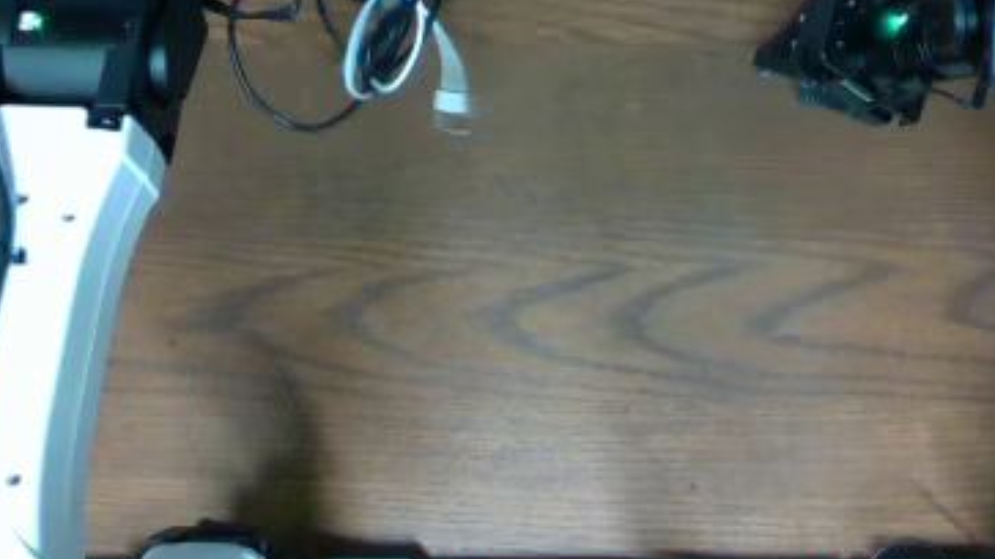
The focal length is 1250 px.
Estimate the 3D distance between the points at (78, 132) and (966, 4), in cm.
47.5
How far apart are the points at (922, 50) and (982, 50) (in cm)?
9.7
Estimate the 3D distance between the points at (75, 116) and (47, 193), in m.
0.03
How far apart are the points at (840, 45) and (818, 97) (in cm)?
9.5
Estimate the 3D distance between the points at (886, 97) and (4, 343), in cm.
59.9
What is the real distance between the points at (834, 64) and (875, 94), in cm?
4.1
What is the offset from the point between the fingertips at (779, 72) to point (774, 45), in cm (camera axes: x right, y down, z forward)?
-0.9, -1.9, -2.5
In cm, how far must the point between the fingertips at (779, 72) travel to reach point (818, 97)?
3.5
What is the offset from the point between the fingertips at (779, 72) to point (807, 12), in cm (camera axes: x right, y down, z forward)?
0.9, -4.0, -5.5
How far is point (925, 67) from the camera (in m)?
0.80
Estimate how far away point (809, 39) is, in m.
0.85
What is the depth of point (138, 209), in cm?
48.9
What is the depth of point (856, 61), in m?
0.83
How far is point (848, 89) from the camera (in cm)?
84.4
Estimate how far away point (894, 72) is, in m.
0.82
